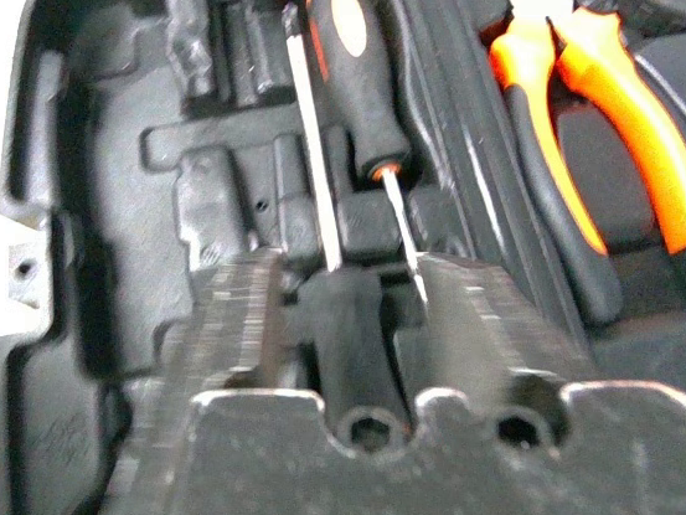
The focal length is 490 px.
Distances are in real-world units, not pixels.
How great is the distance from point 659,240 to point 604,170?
1.05 inches

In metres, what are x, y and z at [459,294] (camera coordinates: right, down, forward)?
(0.017, 0.005, 0.072)

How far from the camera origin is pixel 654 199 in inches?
6.20

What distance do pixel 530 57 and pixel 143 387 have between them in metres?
0.160

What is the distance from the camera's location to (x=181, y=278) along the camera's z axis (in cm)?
15.5

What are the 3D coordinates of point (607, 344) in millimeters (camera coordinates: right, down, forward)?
(72, 24, 140)

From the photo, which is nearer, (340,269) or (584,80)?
(340,269)

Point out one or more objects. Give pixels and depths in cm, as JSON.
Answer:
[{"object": "screwdriver", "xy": [347, 315], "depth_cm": 10.4}]

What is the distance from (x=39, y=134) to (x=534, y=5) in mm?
172

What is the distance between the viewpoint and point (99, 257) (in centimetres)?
15.5

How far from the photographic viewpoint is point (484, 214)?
147 millimetres

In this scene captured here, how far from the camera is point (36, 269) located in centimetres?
14.0

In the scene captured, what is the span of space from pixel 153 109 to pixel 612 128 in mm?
156

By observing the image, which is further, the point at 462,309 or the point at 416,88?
the point at 416,88

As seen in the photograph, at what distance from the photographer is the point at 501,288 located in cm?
7.2

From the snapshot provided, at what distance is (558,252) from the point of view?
0.484 feet

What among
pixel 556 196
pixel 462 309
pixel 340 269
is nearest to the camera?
pixel 462 309

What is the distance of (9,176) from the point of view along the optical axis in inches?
5.71
